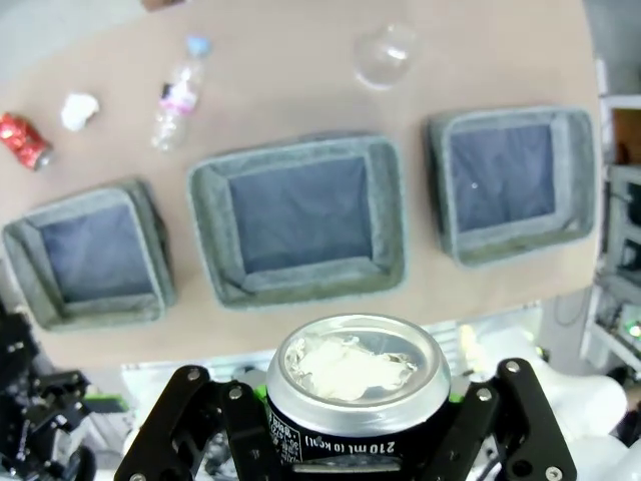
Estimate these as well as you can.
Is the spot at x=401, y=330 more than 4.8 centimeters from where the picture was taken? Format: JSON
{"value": true}
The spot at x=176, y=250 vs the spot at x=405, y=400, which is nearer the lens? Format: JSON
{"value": "spot at x=405, y=400"}
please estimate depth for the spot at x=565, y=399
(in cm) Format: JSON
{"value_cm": 52.6}
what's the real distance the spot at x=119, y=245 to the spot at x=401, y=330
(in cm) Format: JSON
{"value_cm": 56.7}
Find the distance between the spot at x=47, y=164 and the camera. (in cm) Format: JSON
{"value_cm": 50.9}
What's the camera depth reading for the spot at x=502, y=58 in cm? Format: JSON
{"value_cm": 49.2}
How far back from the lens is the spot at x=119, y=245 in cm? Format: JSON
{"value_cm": 55.5}
